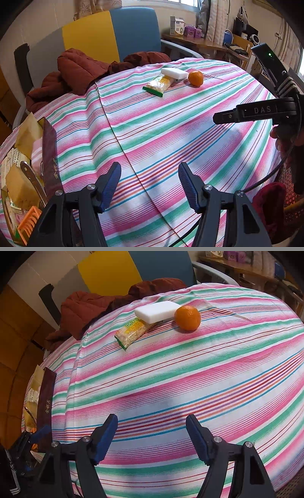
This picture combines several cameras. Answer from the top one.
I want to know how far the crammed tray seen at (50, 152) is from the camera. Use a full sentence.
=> The camera depth at the crammed tray seen at (50, 152) is 162 mm.
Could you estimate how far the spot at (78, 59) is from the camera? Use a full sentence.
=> From the viewpoint of this photo, the spot at (78, 59) is 289 mm away.
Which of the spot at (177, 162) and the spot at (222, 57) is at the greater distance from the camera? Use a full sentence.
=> Comparing how far the spot at (177, 162) and the spot at (222, 57) are from the camera, the farther is the spot at (222, 57).
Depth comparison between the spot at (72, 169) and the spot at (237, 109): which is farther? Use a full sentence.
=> Between the spot at (72, 169) and the spot at (237, 109), the one lying at greater depth is the spot at (72, 169).
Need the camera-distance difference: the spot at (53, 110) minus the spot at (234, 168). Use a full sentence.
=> The depth gap between the spot at (234, 168) and the farther spot at (53, 110) is 114 mm.
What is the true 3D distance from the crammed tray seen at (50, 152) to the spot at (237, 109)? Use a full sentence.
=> As the crow flies, the crammed tray seen at (50, 152) to the spot at (237, 109) is 309 mm.
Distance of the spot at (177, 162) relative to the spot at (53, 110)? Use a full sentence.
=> A string stretched from the spot at (53, 110) to the spot at (177, 162) would measure 395 mm.
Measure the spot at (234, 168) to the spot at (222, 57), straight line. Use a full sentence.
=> The spot at (222, 57) lies at a distance from the spot at (234, 168) of about 1515 mm.
